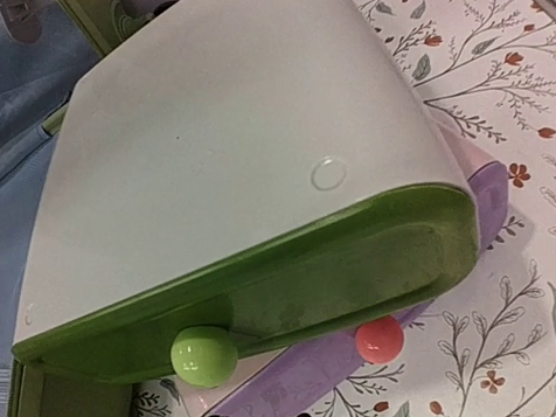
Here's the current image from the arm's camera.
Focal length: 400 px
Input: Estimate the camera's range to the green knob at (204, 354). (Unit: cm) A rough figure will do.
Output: approx. 12 centimetres
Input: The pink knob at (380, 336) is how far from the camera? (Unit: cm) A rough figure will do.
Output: approx. 17 centimetres
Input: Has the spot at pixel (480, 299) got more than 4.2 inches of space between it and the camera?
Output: yes
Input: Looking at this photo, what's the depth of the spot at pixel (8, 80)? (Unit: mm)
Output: approx. 447 millimetres
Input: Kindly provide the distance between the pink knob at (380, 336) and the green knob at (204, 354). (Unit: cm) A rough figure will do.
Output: approx. 9 centimetres
